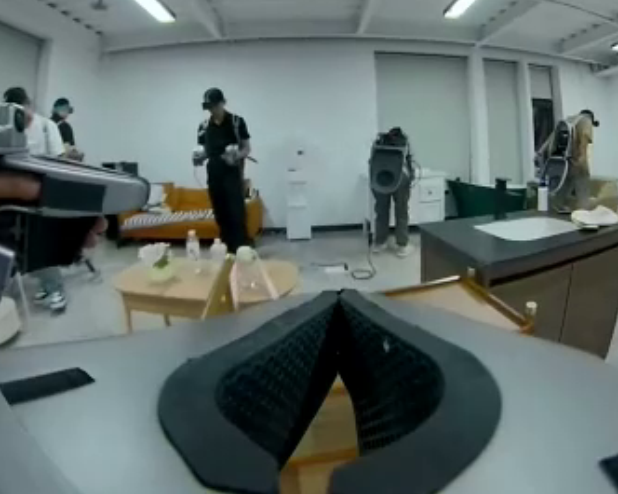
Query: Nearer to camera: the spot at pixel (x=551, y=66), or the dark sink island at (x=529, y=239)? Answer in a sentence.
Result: Between the spot at pixel (x=551, y=66) and the dark sink island at (x=529, y=239), the one that comes first in depth is the dark sink island at (x=529, y=239).
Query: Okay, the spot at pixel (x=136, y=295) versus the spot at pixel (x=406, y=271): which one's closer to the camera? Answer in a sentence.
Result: Checking the spot at pixel (x=136, y=295) against the spot at pixel (x=406, y=271), the one with less depth is the spot at pixel (x=136, y=295).
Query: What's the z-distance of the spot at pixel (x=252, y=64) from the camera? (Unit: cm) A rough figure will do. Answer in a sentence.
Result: From the lens, the spot at pixel (x=252, y=64) is about 312 centimeters away.
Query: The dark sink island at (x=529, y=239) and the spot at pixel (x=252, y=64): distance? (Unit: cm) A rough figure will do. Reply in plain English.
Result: Straight-line distance, the dark sink island at (x=529, y=239) to the spot at pixel (x=252, y=64): 362 centimeters.
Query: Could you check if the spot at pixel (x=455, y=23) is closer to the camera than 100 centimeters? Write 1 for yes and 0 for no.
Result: 0
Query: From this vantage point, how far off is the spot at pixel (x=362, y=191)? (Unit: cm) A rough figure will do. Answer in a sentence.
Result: The spot at pixel (x=362, y=191) is at a depth of 360 centimeters.
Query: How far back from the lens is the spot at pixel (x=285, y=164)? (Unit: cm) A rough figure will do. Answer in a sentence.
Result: From where the picture was taken, the spot at pixel (x=285, y=164) is about 352 centimeters away.
